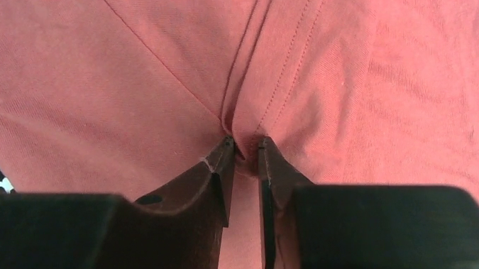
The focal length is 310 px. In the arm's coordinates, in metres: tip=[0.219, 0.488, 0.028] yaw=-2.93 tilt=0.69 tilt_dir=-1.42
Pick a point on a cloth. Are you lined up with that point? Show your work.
Cloth: pixel (359, 45)
Where the gripper would land, going straight down: (244, 143)
Error right in the image ≈ 0.054 m
Error up in the image ≈ 0.047 m
Image right, in the arm's axes = (cos(yaw), sin(yaw)) = (cos(-2.93), sin(-2.93)) = (-0.978, -0.210)
Image up, in the arm's axes = (-sin(yaw), cos(yaw)) = (0.210, -0.978)
Move = error right · image right + error up · image up = 0.054 · (-0.978, -0.210) + 0.047 · (0.210, -0.978) = (-0.043, -0.057) m
Goal = tip + move = (0.219, 0.488) + (-0.043, -0.057) = (0.176, 0.431) m
Distance to move = √((-0.043)² + (-0.057)²) = 0.071 m
Lined up (within 0.02 m)? 0.071 ≥ 0.02, so no
